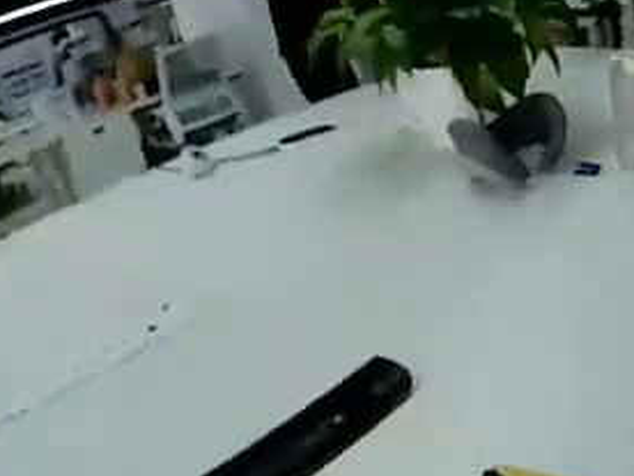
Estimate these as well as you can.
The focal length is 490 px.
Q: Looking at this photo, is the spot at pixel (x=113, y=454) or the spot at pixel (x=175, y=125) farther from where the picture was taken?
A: the spot at pixel (x=175, y=125)
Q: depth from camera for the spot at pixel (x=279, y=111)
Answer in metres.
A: 2.80 m
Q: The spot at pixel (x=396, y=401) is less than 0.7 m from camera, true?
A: yep
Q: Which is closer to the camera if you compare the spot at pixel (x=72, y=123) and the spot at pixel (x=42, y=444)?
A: the spot at pixel (x=42, y=444)
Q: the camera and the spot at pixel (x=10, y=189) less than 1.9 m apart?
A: nope
